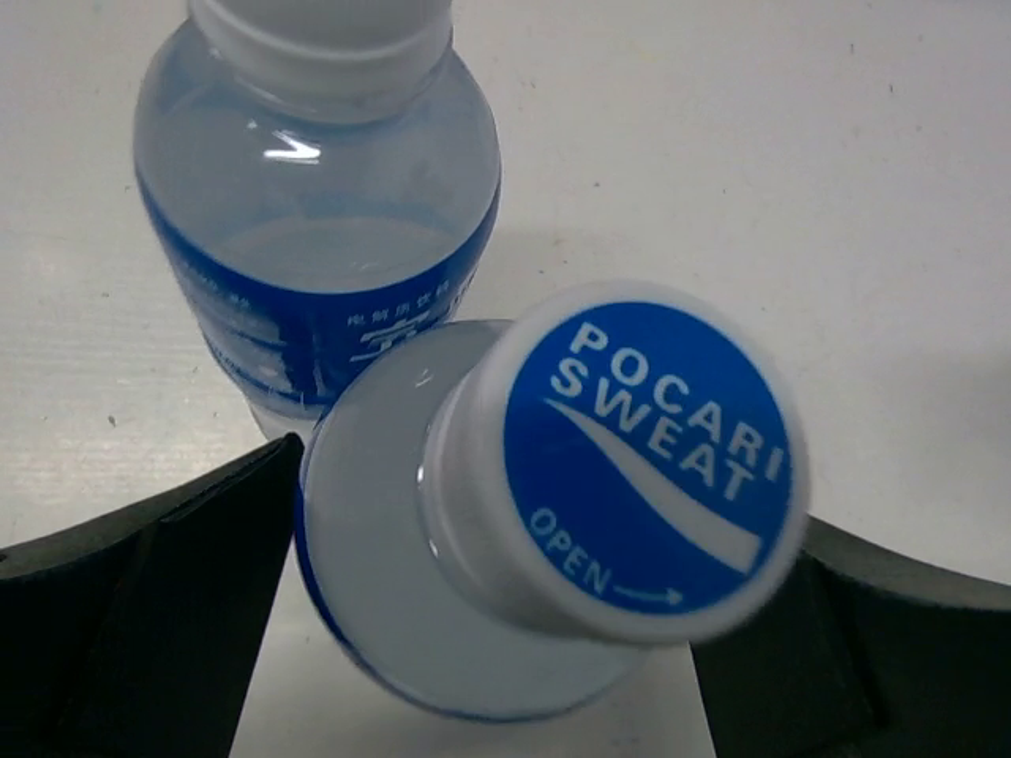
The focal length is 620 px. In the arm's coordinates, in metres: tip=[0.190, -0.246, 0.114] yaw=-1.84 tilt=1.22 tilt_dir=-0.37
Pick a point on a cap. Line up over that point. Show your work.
Cap: pixel (313, 48)
Spot straight below the gripper: (417, 507)
Gap right in the picture ≈ -0.041 m
Gap up in the picture ≈ 0.028 m
Picture right, in the arm's axes = (cos(yaw), sin(yaw)) = (cos(-1.84), sin(-1.84)) = (-0.266, -0.964)
Picture up, in the arm's axes = (-sin(yaw), cos(yaw)) = (0.964, -0.266)
Move = gap right * picture right + gap up * picture up = -0.041 * (-0.266, -0.964) + 0.028 * (0.964, -0.266) = (0.038, 0.032) m
Goal = tip + move = (0.190, -0.246) + (0.038, 0.032) = (0.228, -0.214) m
Distance to move = sqrt(0.038^2 + 0.032^2) = 0.050 m
Already lined up (within 0.02 m)? 0.050 >= 0.02, so no
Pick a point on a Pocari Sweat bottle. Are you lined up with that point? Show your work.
Pocari Sweat bottle: pixel (318, 146)
Spot straight below the gripper: (417, 507)
Gap right in the picture ≈ -0.041 m
Gap up in the picture ≈ 0.027 m
Picture right, in the arm's axes = (cos(yaw), sin(yaw)) = (cos(-1.84), sin(-1.84)) = (-0.266, -0.964)
Picture up, in the arm's axes = (-sin(yaw), cos(yaw)) = (0.964, -0.266)
Move = gap right * picture right + gap up * picture up = -0.041 * (-0.266, -0.964) + 0.027 * (0.964, -0.266) = (0.037, 0.032) m
Goal = tip + move = (0.190, -0.246) + (0.037, 0.032) = (0.227, -0.214) m
Distance to move = sqrt(0.037^2 + 0.032^2) = 0.049 m
Lined up (within 0.02 m)? 0.049 >= 0.02, so no
